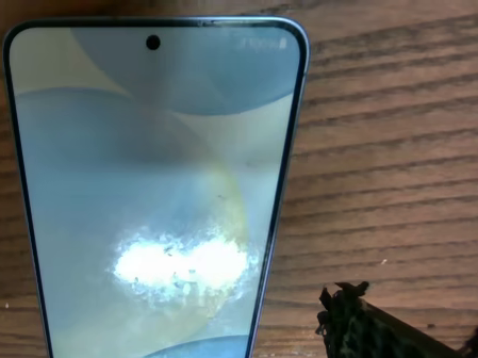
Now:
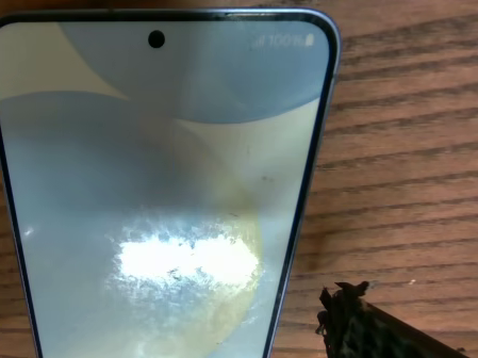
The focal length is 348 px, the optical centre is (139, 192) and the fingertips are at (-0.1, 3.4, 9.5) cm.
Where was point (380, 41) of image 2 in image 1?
[345, 45]
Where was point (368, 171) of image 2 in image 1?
[340, 159]
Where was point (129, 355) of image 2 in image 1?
[128, 331]
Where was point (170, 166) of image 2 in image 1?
[165, 154]
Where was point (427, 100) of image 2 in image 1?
[388, 96]
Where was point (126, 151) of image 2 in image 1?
[126, 141]
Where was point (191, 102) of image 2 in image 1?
[181, 97]
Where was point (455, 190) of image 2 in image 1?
[416, 176]
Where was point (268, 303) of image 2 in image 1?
[254, 279]
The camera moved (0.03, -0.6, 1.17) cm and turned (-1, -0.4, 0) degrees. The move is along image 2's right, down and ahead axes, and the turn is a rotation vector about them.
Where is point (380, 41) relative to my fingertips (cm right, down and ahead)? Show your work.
Match in image 1: (345, 45)
Lens distortion: small
With the camera's turn undone = (345, 45) rotated by (1, 0.4, 0) degrees = (350, 37)
Parallax in x = 350 - 380 = -30 px
Pixels from centre = 350 - 139 = 211 px
Depth = (focal length * move right - pixels from centre * move ahead) / parallax = (348 * 0.03 - 211 * 1.17) / (-30) = (10.44 - 246.87) / (-30) = -236.43 / (-30) = 7.9 cm
Right of the camera = (x - centre x) * depth / focal length = (380 - 139) * 7.9 / 348 = 5.5 cm
Down from the camera = (y - centre y) * depth / focal length = (41 - 192) * 7.9 / 348 = -3.4 cm
From the fingertips = (right, down, depth) - fingertips = (5.5, -3.4, 7.9) - (-0.1, 3.4, 9.5) = (5.6, -6.8, -1.6) cm
Between the fingers? no
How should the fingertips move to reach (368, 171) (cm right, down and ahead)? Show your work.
Match in image 1: (340, 159)
Lens distortion: small
With the camera's turn undone = (340, 159) rotated by (1, 0.4, 0) degrees = (344, 153)
Parallax in x = 344 - 368 = -24 px
Pixels from centre = 344 - 139 = 205 px
Depth = (focal length * move right - pixels from centre * move ahead) / parallax = (348 * 0.03 - 205 * 1.17) / (-24) = (10.44 - 239.85) / (-24) = -229.41 / (-24) = 9.6 cm
Right of the camera = (x - centre x) * depth / focal length = (368 - 139) * 9.6 / 348 = 6.3 cm
Down from the camera = (y - centre y) * depth / focal length = (171 - 192) * 9.6 / 348 = -0.6 cm
From the fingertips = (right, down, depth) - fingertips = (6.3, -0.6, 9.6) - (-0.1, 3.4, 9.5) = (6.4, -4.0, 0.1) cm
Between the fingers? no
